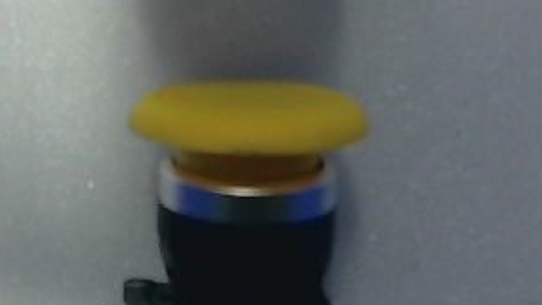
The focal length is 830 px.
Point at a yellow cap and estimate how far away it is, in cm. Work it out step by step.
Position in the image: (231, 118)
Opposite edges: (130, 119), (364, 119)
Size in pixels = 364 - 130 = 234 px
Real size ≈ 4.3 cm
Depth = focal length × real size / size in pixels = 830 × 4.3 / 234 = 15.3 cm
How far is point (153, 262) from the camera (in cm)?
18.9
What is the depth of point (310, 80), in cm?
18.4
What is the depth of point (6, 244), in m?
0.19
